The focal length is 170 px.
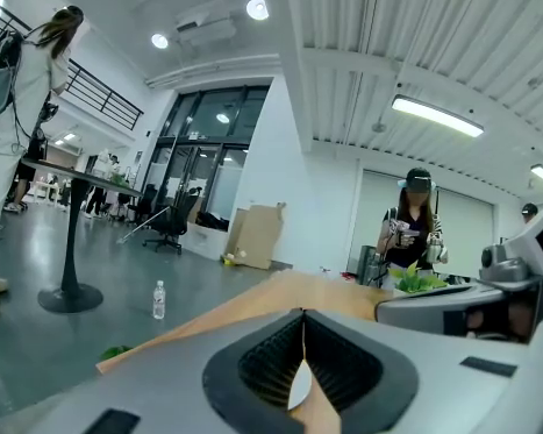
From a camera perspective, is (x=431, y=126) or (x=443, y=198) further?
(x=443, y=198)

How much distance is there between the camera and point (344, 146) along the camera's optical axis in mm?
3060

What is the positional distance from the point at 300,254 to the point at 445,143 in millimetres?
3156

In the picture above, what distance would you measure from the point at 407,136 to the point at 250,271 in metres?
3.324

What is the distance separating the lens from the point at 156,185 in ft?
15.229

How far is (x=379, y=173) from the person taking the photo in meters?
2.981

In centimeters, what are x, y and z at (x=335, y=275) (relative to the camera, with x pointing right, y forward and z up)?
(109.9, 283.8, -102.9)

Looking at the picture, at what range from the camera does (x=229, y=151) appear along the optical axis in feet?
13.664

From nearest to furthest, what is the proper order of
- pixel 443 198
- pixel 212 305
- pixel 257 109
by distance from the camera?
pixel 212 305, pixel 443 198, pixel 257 109

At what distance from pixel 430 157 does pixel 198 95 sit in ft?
20.698

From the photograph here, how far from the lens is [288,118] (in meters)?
3.499

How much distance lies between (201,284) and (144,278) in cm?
56.9

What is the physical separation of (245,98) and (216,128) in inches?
44.88

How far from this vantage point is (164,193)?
4.534 meters

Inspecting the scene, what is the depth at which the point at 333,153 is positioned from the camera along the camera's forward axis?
125.12 inches

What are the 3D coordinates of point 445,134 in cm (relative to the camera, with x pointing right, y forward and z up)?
(250.8, 169.3, 128.3)

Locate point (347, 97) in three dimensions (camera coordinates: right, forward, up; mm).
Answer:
(935, 1920, 1602)

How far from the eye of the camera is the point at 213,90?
4685mm

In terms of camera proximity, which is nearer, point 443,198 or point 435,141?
point 435,141

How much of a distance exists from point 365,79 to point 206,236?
3342 mm

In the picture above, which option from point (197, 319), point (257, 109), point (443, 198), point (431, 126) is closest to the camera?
point (197, 319)

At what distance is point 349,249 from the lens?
288.8 cm

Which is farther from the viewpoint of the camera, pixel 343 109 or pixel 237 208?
pixel 237 208
